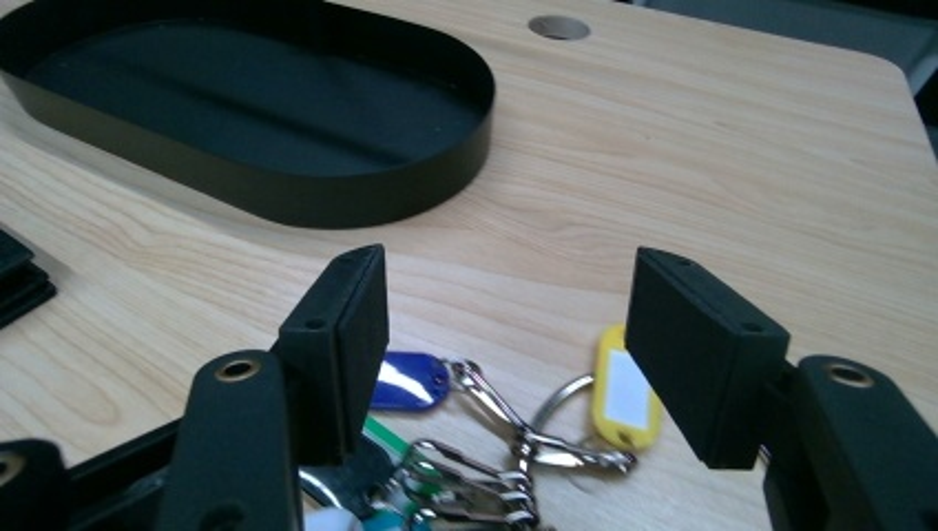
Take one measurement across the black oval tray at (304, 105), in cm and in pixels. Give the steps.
True size: about 23.7 cm
Edge pixels: (32, 113), (490, 113)
Size in pixels = 490 - 32 = 458 px
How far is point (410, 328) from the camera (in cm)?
18.0
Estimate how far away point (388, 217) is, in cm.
21.5
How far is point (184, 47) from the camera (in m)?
0.317
